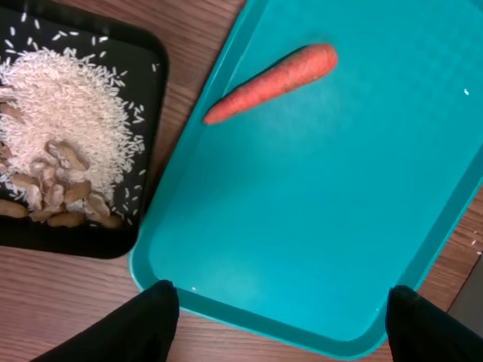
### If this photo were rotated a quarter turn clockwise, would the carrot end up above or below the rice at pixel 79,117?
Below

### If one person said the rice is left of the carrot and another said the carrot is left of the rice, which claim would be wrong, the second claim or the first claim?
The second claim

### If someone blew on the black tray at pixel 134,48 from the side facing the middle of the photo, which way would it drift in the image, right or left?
Left

